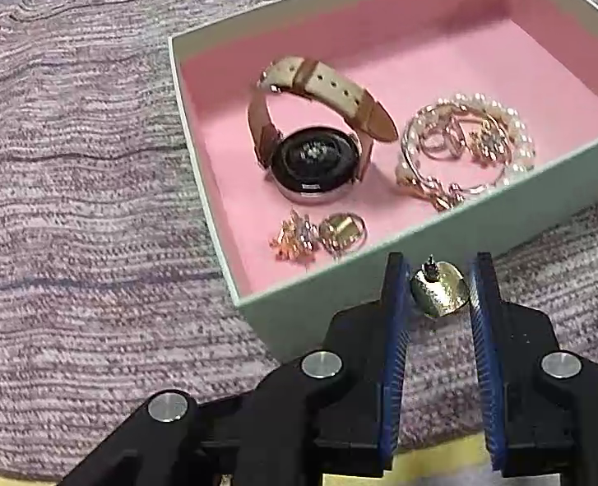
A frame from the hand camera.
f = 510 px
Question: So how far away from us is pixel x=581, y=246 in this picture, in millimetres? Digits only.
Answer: 182

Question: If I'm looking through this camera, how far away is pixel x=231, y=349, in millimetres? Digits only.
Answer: 189

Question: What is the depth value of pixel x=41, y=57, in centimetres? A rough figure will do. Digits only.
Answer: 30

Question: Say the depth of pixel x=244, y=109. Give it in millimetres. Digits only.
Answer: 255

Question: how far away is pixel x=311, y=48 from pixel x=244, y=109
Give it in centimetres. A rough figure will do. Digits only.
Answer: 5

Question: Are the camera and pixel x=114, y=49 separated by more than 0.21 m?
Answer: Yes.

